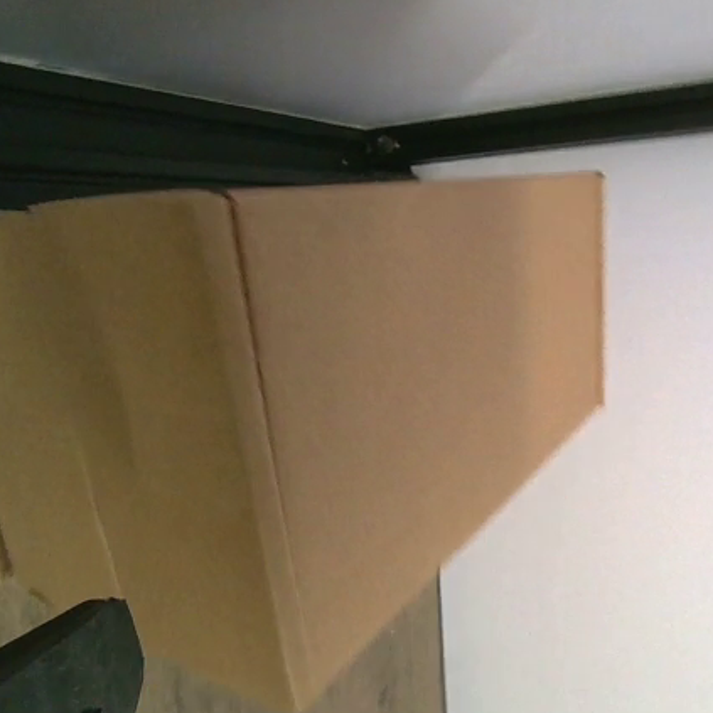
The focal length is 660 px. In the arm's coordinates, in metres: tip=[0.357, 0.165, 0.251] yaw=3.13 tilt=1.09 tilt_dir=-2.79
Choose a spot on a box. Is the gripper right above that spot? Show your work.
Box: pixel (273, 395)
Where the gripper would land: (216, 576)
Error right in the picture ≈ 0.002 m
Error up in the picture ≈ 0.033 m
Picture right, in the arm's axes = (cos(yaw), sin(yaw)) = (cos(3.13), sin(3.13)) = (-1.000, 0.012)
Picture up, in the arm's axes = (-sin(yaw), cos(yaw)) = (-0.012, -1.000)
Move = error right * picture right + error up * picture up = 0.002 * (-1.000, 0.012) + 0.033 * (-0.012, -1.000) = (-0.002, -0.033) m
New position = tip + move = (0.357, 0.165) + (-0.002, -0.033) = (0.355, 0.132) m
Length of the move = sqrt((-0.002)^2 + (-0.033)^2) = 0.033 m
Lined up (within 0.02 m)? 0.033 >= 0.02, so no
